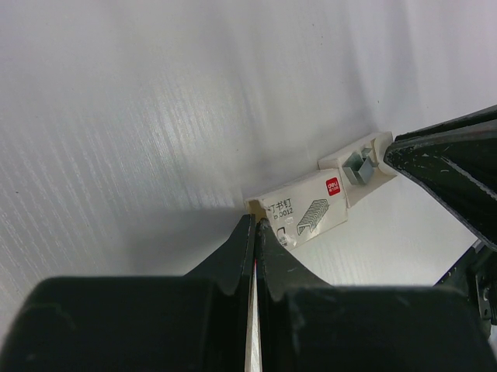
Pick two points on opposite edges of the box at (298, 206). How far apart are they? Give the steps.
Real size ≈ 3.0 cm
Edge pixels: (289, 182), (311, 237)
Size in pixels = √((311 − 289)² + (237 − 182)²) = 59 px
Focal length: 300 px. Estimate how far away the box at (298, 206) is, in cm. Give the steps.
Distance = focal length × real size ÷ size in pixels = 300 × 3.0 ÷ 59 = 15.3 cm
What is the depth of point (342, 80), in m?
0.178
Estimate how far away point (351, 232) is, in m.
0.195
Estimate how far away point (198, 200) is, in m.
0.136
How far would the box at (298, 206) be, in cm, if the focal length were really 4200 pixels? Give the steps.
Distance = focal length × real size ÷ size in pixels = 4200 × 3.0 ÷ 59 = 213.6 cm
